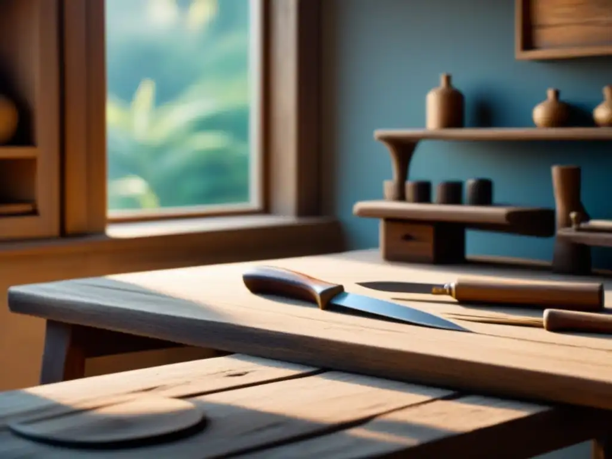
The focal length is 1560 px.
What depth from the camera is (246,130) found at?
4.63m

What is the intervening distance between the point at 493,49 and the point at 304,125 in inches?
32.2

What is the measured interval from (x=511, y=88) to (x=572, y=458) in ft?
2.99

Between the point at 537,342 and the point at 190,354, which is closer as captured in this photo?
the point at 537,342

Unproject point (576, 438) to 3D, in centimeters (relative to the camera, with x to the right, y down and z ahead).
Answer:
(32, 25, 184)

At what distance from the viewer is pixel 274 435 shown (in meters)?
1.57

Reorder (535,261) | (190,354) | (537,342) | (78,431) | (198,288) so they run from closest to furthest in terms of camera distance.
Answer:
(78,431)
(537,342)
(198,288)
(535,261)
(190,354)

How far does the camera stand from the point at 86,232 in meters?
3.83

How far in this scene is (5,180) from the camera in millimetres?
3815

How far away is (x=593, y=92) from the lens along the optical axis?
141 inches

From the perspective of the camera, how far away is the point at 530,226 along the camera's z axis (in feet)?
10.9

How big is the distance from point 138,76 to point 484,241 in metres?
1.02

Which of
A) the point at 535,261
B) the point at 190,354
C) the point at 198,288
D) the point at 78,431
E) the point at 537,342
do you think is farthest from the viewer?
the point at 190,354

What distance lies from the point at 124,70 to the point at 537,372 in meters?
2.50

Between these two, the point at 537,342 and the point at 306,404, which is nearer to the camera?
the point at 306,404

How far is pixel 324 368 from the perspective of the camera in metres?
2.11

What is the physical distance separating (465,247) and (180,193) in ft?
3.49

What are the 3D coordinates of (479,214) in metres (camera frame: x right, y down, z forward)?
(0.36, -0.03, 3.27)

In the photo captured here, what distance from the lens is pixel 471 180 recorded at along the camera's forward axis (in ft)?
11.2

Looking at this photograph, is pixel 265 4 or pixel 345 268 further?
pixel 265 4

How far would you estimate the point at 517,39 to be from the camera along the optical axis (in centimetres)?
362

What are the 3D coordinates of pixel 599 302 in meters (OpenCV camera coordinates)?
(0.45, 0.11, 2.37)

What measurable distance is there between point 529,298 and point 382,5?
6.61 ft
